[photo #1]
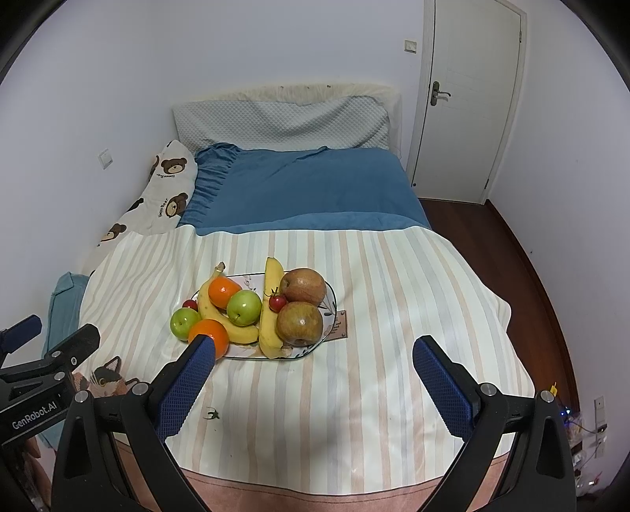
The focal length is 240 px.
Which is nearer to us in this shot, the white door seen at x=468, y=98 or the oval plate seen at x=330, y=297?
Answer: oval plate
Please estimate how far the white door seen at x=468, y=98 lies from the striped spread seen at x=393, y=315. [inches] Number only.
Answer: 72.4
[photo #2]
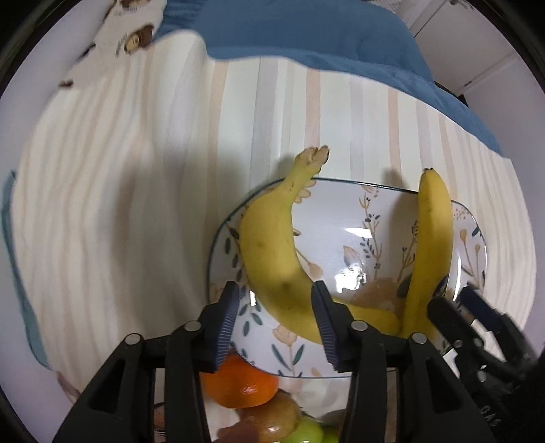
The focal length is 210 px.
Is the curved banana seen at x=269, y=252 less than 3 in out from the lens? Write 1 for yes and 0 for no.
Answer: 0
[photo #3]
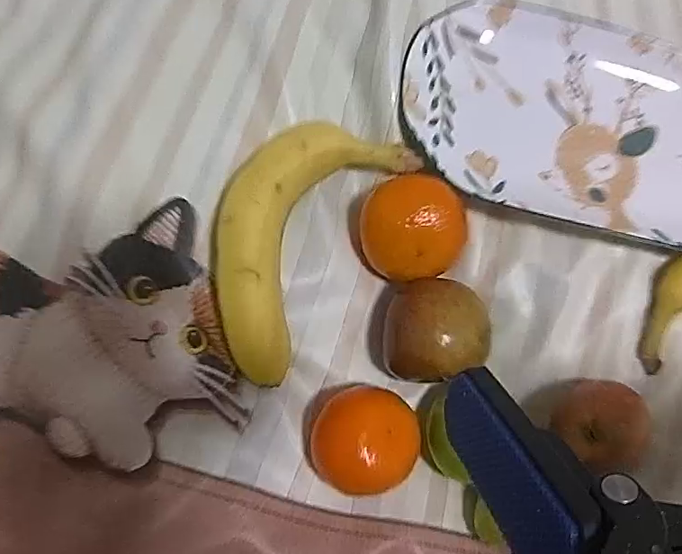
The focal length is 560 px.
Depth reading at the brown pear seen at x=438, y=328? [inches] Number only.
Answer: 12.0
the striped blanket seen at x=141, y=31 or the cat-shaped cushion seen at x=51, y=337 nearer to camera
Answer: cat-shaped cushion
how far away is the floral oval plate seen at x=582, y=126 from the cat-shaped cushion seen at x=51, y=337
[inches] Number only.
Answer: 14.7
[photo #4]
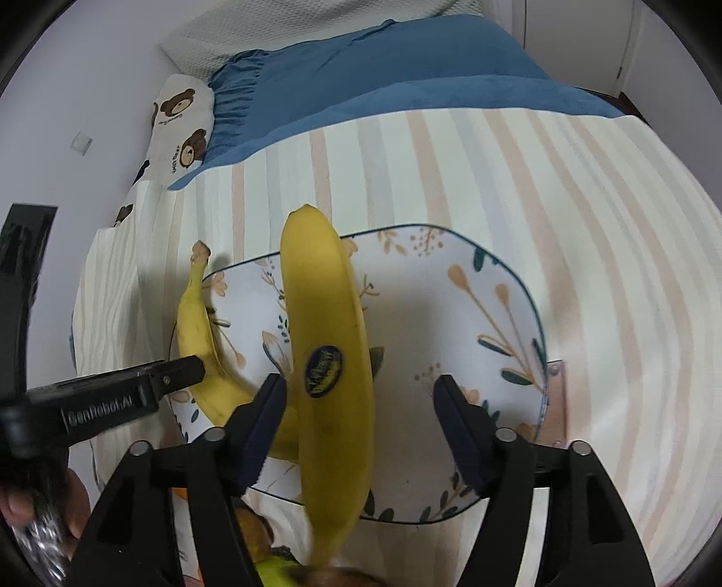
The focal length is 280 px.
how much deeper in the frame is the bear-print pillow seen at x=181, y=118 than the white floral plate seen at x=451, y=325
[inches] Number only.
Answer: 23.1
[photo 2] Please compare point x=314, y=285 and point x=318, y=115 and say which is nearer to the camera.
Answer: point x=314, y=285
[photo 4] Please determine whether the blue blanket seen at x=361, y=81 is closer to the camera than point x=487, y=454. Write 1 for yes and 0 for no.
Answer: 0
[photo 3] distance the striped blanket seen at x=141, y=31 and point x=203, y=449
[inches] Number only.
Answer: 10.6
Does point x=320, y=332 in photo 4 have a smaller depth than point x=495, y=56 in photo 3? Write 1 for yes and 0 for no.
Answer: 1
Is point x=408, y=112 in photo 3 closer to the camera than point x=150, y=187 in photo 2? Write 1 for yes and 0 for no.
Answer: 0
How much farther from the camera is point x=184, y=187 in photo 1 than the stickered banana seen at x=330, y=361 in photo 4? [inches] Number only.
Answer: 40.7
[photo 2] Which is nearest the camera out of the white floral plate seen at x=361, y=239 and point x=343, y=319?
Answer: point x=343, y=319
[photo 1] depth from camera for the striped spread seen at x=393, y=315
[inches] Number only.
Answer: 13.5
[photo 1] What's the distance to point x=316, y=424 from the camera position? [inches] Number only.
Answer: 10.4
